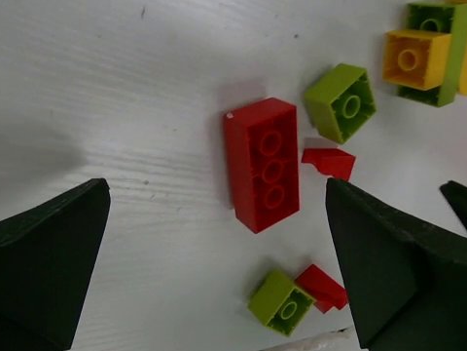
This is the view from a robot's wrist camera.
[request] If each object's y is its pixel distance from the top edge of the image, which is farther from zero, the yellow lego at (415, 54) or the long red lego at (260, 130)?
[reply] the long red lego
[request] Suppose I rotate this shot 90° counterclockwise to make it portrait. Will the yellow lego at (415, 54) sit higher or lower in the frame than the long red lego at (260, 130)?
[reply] higher
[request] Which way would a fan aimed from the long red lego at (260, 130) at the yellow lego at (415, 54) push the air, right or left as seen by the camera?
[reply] right
